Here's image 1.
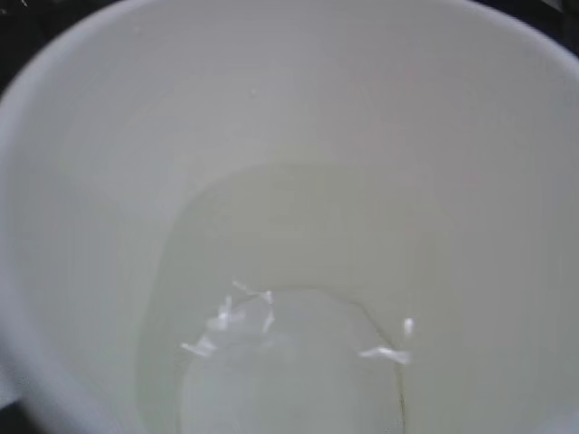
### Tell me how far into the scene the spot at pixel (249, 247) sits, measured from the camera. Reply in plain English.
Roughly 21cm.

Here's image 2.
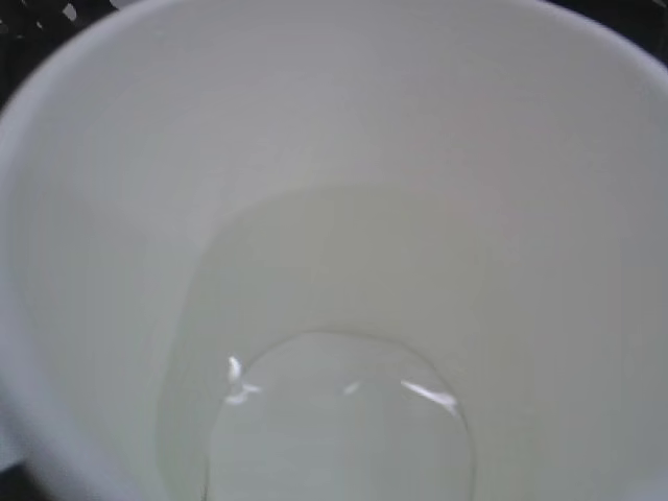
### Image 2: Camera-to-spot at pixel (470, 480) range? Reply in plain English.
Roughly 20cm from the viewpoint.

